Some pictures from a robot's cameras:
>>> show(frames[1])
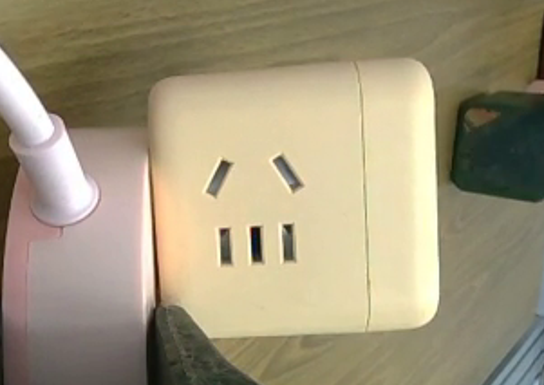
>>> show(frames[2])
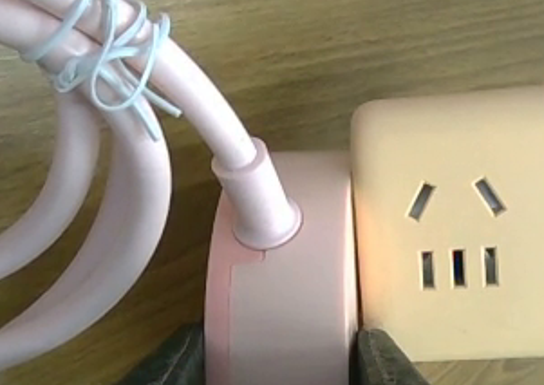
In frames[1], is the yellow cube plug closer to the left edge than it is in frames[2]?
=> yes
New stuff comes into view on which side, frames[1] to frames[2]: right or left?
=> left
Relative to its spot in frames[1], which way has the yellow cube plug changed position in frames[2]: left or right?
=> right
